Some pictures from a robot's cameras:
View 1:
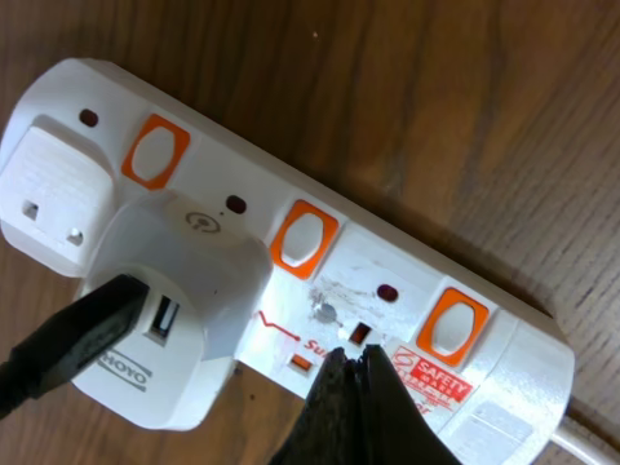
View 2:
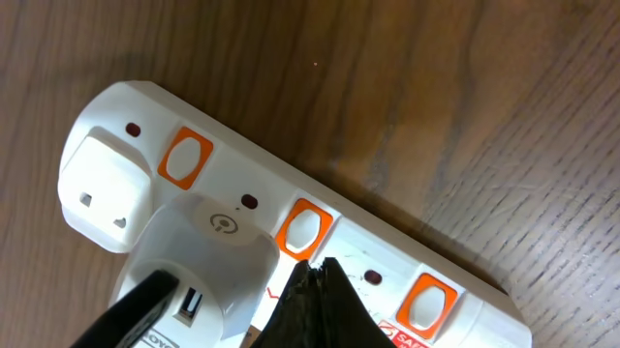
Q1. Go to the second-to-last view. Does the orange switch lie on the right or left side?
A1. right

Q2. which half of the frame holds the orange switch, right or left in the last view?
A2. left

